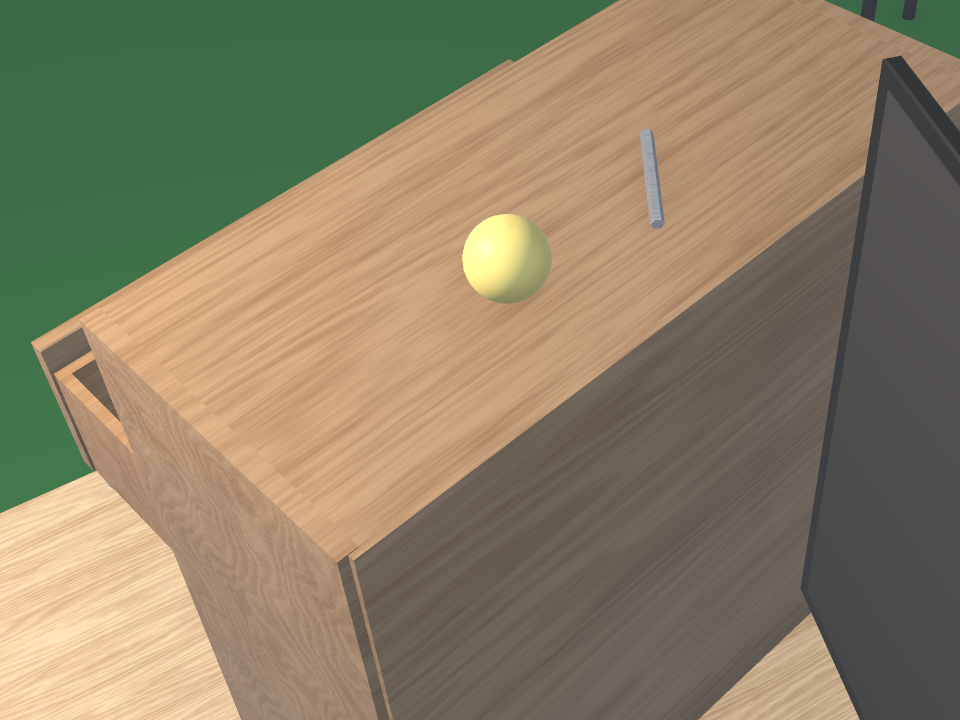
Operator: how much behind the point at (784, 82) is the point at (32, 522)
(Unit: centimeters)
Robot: Subtracting the depth of the point at (784, 82) from that of the point at (32, 522) gives 34.9 cm.
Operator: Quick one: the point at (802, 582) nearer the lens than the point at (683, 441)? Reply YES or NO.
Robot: NO
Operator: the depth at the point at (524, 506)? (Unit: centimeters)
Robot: The distance from the camera to the point at (524, 506) is 60.0 cm.
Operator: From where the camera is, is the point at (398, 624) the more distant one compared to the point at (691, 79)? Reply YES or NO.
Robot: NO
